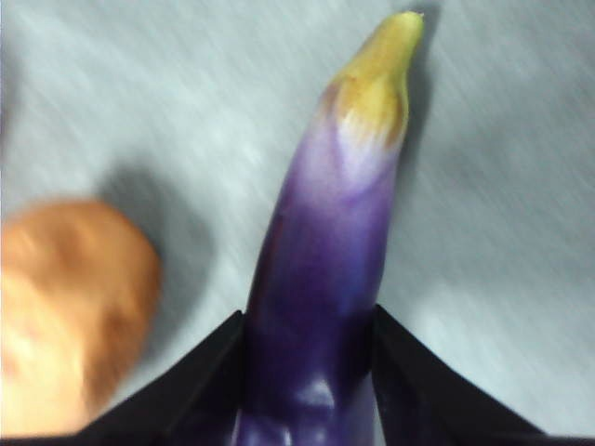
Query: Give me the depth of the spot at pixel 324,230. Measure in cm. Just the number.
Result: 9.4
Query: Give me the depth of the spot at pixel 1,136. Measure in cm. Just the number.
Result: 16.0
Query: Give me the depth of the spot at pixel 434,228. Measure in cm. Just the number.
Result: 13.4
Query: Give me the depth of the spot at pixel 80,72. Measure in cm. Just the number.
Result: 14.7
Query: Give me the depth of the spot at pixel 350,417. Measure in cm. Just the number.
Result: 9.7
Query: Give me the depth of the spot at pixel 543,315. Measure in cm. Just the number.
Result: 13.4
